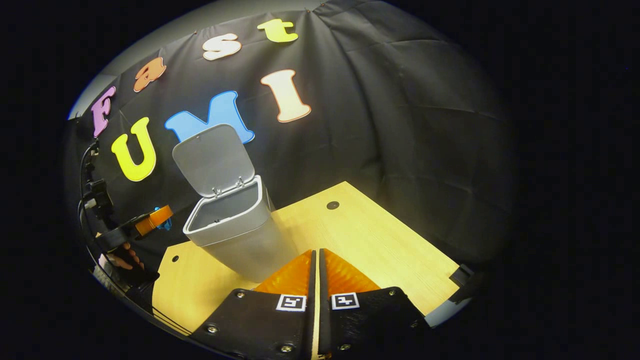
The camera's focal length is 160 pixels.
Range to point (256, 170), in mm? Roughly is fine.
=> About 708 millimetres from the camera.
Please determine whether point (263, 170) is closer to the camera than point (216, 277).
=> no
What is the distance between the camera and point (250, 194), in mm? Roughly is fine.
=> 439 millimetres from the camera.
